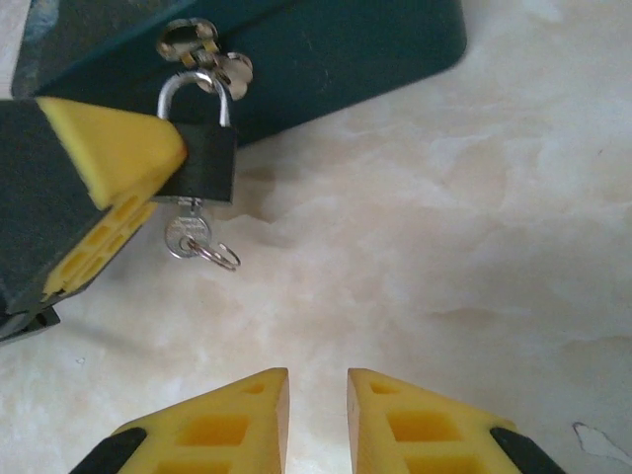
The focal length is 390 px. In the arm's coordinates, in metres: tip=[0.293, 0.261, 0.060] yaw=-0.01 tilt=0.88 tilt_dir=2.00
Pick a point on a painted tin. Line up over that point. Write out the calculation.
Painted tin: at (326, 49)
Spot straight below the gripper: (384, 382)
Offset right in the image ≈ -0.001 m
Offset up in the image ≈ 0.115 m
Image right, in the arm's axes = (cos(yaw), sin(yaw)) = (cos(-0.01), sin(-0.01)) = (1.000, -0.010)
Image up, in the arm's axes = (-sin(yaw), cos(yaw)) = (0.010, 1.000)
Move = offset right × image right + offset up × image up = -0.001 × (1.000, -0.010) + 0.115 × (0.010, 1.000) = (0.000, 0.115) m
Goal = tip + move = (0.293, 0.261) + (0.000, 0.115) = (0.293, 0.376) m
Length of the move = √(0.000² + 0.115²) = 0.115 m
Lined up to begin with (within 0.02 m)? 0.115 ≥ 0.02, so no
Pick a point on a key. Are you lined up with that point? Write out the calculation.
Key: at (184, 235)
Spot straight below the gripper: (384, 382)
Offset right in the image ≈ -0.053 m
Offset up in the image ≈ 0.049 m
Image right, in the arm's axes = (cos(yaw), sin(yaw)) = (cos(-0.01), sin(-0.01)) = (1.000, -0.010)
Image up, in the arm's axes = (-sin(yaw), cos(yaw)) = (0.010, 1.000)
Move = offset right × image right + offset up × image up = -0.053 × (1.000, -0.010) + 0.049 × (0.010, 1.000) = (-0.053, 0.050) m
Goal = tip + move = (0.293, 0.261) + (-0.053, 0.050) = (0.240, 0.311) m
Length of the move = √((-0.053)² + 0.050²) = 0.073 m
Lined up (within 0.02 m)? 0.073 ≥ 0.02, so no
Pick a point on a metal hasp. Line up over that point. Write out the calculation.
Metal hasp: at (193, 39)
Spot straight below the gripper: (384, 382)
Offset right in the image ≈ -0.035 m
Offset up in the image ≈ 0.108 m
Image right, in the arm's axes = (cos(yaw), sin(yaw)) = (cos(-0.01), sin(-0.01)) = (1.000, -0.010)
Image up, in the arm's axes = (-sin(yaw), cos(yaw)) = (0.010, 1.000)
Move = offset right × image right + offset up × image up = -0.035 × (1.000, -0.010) + 0.108 × (0.010, 1.000) = (-0.034, 0.108) m
Goal = tip + move = (0.293, 0.261) + (-0.034, 0.108) = (0.259, 0.369) m
Length of the move = √((-0.034)² + 0.108²) = 0.113 m
Lined up to begin with (within 0.02 m)? 0.113 ≥ 0.02, so no
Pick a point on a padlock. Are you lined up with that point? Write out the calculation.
Padlock: at (202, 163)
Spot straight below the gripper: (384, 382)
Offset right in the image ≈ -0.043 m
Offset up in the image ≈ 0.073 m
Image right, in the arm's axes = (cos(yaw), sin(yaw)) = (cos(-0.01), sin(-0.01)) = (1.000, -0.010)
Image up, in the arm's axes = (-sin(yaw), cos(yaw)) = (0.010, 1.000)
Move = offset right × image right + offset up × image up = -0.043 × (1.000, -0.010) + 0.073 × (0.010, 1.000) = (-0.042, 0.073) m
Goal = tip + move = (0.293, 0.261) + (-0.042, 0.073) = (0.251, 0.334) m
Length of the move = √((-0.042)² + 0.073²) = 0.084 m
Lined up (within 0.02 m)? 0.084 ≥ 0.02, so no
